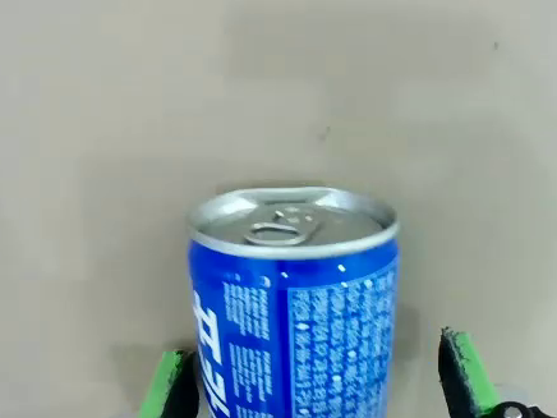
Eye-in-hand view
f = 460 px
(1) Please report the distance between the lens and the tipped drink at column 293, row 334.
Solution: I'd estimate 9.3 centimeters.
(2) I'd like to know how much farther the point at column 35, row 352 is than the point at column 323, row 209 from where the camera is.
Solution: 2.8 centimeters.
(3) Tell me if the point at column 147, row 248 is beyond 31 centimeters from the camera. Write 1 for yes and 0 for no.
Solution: 0
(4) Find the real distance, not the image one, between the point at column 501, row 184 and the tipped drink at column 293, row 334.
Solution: It's about 9.3 centimeters.
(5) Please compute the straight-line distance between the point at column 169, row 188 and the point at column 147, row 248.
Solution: Roughly 2.1 centimeters in a straight line.
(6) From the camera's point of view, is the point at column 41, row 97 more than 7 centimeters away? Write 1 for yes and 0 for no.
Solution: 1
